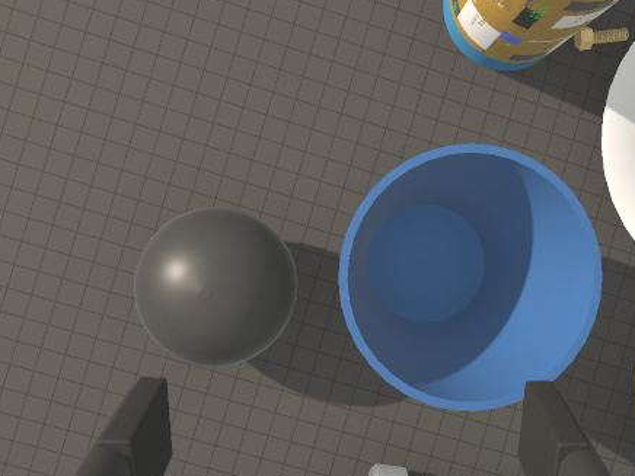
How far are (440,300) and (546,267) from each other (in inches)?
2.80

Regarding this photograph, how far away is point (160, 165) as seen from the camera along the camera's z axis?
1.016 ft

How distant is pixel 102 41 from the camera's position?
0.31 meters

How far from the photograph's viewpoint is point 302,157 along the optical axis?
0.31 metres

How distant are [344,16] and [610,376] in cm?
21.9

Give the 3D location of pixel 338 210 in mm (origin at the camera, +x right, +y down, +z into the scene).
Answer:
(10, -13, 310)

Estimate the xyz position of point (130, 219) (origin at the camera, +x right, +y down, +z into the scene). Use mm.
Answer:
(-87, -9, 310)

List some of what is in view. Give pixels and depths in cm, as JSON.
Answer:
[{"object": "cup", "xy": [469, 277], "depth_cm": 30.6}, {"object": "ball", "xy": [214, 287], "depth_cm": 24.4}]

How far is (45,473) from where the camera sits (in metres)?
0.31

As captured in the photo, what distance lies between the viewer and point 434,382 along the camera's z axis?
0.23 m

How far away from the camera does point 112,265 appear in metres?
0.31

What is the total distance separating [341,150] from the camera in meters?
0.31

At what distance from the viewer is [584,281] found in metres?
0.22
